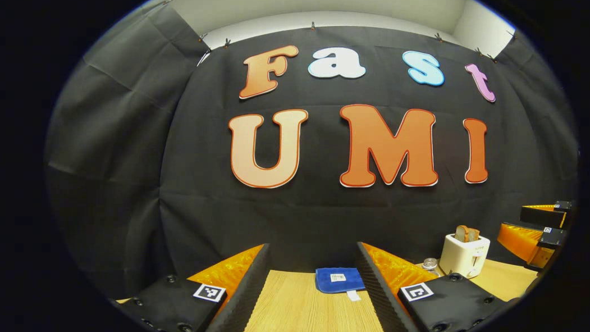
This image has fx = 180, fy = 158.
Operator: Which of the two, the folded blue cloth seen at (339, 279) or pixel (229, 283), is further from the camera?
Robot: The folded blue cloth seen at (339, 279), I'd say.
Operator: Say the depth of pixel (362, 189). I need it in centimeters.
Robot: It's about 53.7 cm away.
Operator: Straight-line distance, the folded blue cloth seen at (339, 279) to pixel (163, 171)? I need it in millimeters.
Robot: That's roughly 822 mm.
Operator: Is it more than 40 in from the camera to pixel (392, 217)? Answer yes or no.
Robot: No
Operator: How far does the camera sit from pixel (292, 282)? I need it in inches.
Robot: Maybe 19.9 in.
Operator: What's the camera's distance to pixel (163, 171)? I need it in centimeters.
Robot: About 61.2 cm.
